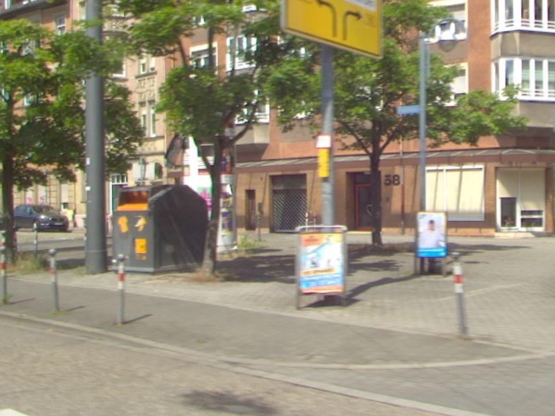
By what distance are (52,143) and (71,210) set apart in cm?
3192

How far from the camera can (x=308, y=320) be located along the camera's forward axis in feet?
28.8

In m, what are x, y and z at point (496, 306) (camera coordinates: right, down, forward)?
(3.25, 1.42, 9.38)

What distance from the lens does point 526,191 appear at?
26733mm

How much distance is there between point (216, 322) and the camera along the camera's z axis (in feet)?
29.1

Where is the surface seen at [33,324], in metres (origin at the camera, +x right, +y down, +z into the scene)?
(-3.30, 1.55, 9.60)

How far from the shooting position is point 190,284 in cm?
1257

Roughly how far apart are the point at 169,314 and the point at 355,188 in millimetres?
22226

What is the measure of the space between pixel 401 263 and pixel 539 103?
1316 centimetres

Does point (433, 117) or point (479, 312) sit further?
point (433, 117)

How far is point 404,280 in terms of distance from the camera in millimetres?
12528

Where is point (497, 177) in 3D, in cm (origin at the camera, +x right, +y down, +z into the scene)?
(922, -125, 2653)

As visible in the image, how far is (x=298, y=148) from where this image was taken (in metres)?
32.0

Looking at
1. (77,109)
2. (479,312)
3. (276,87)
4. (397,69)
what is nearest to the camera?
(479,312)

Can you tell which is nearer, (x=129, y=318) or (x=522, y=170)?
(x=129, y=318)

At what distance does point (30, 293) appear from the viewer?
40.2 ft

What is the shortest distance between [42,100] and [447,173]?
54.3ft

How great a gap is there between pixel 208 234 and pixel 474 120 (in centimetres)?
777

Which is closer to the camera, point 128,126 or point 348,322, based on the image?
point 348,322

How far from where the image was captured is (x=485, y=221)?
2649cm

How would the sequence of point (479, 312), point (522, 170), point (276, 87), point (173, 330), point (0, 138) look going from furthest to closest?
point (522, 170), point (0, 138), point (276, 87), point (479, 312), point (173, 330)

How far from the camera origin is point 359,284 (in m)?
11.9

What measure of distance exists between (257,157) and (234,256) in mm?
17068
